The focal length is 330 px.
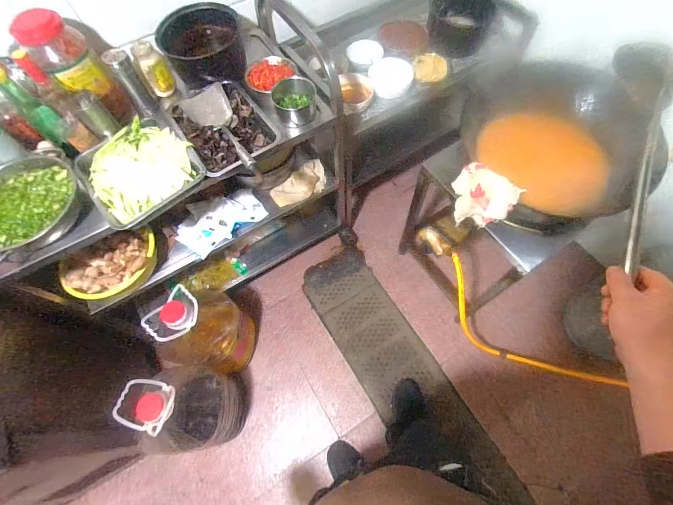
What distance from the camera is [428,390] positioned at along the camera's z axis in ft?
4.376

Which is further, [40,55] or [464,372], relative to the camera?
[464,372]

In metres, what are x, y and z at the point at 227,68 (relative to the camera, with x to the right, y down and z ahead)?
(-0.321, -0.543, 0.975)

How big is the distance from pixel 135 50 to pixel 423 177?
90.2 cm

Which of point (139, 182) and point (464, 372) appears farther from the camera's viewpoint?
point (464, 372)

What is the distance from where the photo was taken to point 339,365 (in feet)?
4.576

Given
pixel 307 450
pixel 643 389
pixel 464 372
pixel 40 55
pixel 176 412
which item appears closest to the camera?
pixel 643 389

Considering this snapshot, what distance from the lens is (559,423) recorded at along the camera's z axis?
3.977 ft

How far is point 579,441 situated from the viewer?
1166 millimetres

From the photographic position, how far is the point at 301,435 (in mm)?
1265

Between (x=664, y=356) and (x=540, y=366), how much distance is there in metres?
1.062

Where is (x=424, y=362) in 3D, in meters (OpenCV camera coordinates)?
(0.368, 0.461, 1.381)

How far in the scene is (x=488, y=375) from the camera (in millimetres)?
1359

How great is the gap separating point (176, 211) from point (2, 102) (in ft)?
1.491

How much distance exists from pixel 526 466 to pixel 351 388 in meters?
0.689

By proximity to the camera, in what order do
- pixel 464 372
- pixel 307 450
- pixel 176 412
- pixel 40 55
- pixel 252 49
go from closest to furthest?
pixel 40 55 → pixel 176 412 → pixel 252 49 → pixel 307 450 → pixel 464 372

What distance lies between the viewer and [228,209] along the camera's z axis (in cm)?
108.4

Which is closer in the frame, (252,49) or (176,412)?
(176,412)

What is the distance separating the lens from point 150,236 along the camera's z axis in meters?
1.002

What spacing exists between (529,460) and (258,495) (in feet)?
3.272

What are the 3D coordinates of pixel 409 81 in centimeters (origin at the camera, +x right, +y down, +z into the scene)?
(24.4, -56.8, 109.6)

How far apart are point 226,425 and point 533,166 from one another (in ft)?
4.111

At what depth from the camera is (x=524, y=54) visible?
1.162 meters
